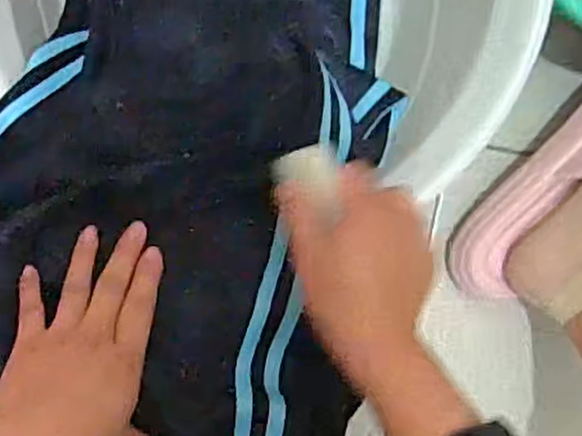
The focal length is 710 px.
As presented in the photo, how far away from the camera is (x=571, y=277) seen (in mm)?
602

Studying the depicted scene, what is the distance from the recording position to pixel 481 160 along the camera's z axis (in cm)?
66.5

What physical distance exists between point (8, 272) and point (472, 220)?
1.282 ft

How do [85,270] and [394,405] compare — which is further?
[85,270]

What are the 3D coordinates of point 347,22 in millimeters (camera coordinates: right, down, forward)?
(37, -135, 508)

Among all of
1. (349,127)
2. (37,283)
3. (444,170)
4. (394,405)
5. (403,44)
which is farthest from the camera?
(403,44)

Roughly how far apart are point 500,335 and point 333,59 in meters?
0.349

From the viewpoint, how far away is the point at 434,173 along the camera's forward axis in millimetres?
530

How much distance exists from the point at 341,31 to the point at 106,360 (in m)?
0.273

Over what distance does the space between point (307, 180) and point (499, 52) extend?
0.185 metres

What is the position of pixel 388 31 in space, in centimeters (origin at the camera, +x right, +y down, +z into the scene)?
(7.4, -14.7, 58.8)

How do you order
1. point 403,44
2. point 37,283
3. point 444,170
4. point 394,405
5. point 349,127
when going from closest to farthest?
point 394,405
point 37,283
point 349,127
point 444,170
point 403,44

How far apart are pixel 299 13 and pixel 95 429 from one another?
0.304 m

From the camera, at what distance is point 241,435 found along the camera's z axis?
41.8 cm

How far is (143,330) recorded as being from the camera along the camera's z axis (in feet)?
1.325

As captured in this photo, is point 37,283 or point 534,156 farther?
point 534,156

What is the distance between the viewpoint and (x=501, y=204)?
0.626 metres

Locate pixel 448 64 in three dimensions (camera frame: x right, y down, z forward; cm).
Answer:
(11.3, -11.3, 55.6)

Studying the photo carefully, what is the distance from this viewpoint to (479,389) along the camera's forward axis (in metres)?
0.727

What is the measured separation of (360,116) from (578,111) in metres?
0.230

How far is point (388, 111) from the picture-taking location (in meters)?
0.488

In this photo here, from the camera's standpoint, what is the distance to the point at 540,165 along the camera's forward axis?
618 mm

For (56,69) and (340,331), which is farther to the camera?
(56,69)
